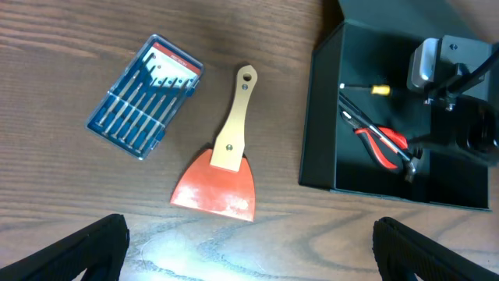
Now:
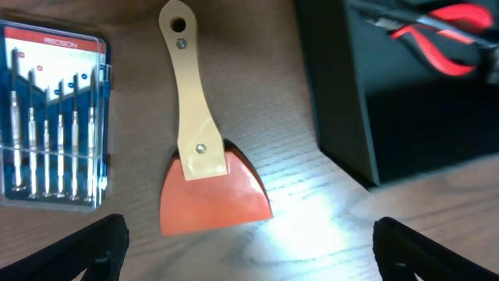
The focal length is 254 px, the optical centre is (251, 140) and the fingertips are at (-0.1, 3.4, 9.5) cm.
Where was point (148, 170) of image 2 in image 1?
[184, 152]
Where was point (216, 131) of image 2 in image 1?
[243, 142]
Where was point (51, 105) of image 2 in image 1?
[153, 87]
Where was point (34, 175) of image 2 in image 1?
[115, 121]
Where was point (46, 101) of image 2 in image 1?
[151, 84]
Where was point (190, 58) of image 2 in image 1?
[246, 96]
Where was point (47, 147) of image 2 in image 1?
[135, 107]
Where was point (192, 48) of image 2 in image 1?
[249, 91]
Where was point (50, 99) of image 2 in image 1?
[154, 84]
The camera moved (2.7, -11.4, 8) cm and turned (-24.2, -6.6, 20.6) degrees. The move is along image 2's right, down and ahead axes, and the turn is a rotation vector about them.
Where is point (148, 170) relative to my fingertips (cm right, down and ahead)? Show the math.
Match in image 1: (184, 152)
Lens distortion: small
Corrected for the turn = (184, 152) rotated by (24.2, 6.6, -20.6) degrees = (201, 63)
Parallax in y = 63 - 170 = -107 px
Pixels from centre = 63 - 140 = -77 px
Depth = (focal length · move down - pixels from centre · move ahead) / parallax = (254 · (-11.4) - (-77) · 8) / (-107) = (-2895.6 - (-616)) / (-107) = -2279.6 / (-107) = 21.3 cm
Right of the camera = (x - centre x) · depth / focal length = (148 - 251) · 21.3 / 254 = -8.6 cm
Down from the camera = (y - centre y) · depth / focal length = (170 - 140) · 21.3 / 254 = 2.5 cm
Offset = (right, down, depth) - fingertips = (-8.6, 2.5, 21.3) - (-0.1, 3.4, 9.5) = (-8.5, -0.9, 11.8) cm
Between the fingers? no
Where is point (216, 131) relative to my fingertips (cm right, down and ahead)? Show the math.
Match in image 1: (243, 142)
Lens distortion: small
Corrected for the turn = (243, 142) rotated by (24.2, 6.6, -20.6) degrees = (253, 28)
Parallax in y = 28 - 131 = -103 px
Pixels from centre = 28 - 140 = -112 px
Depth = (focal length · move down - pixels from centre · move ahead) / parallax = (254 · (-11.4) - (-112) · 8) / (-103) = (-2895.6 - (-896)) / (-103) = -1999.6 / (-103) = 19.4 cm
Right of the camera = (x - centre x) · depth / focal length = (216 - 251) · 19.4 / 254 = -2.7 cm
Down from the camera = (y - centre y) · depth / focal length = (131 - 140) · 19.4 / 254 = -0.7 cm
Offset = (right, down, depth) - fingertips = (-2.7, -0.7, 19.4) - (-0.1, 3.4, 9.5) = (-2.6, -4.1, 9.9) cm
Between the fingers? no
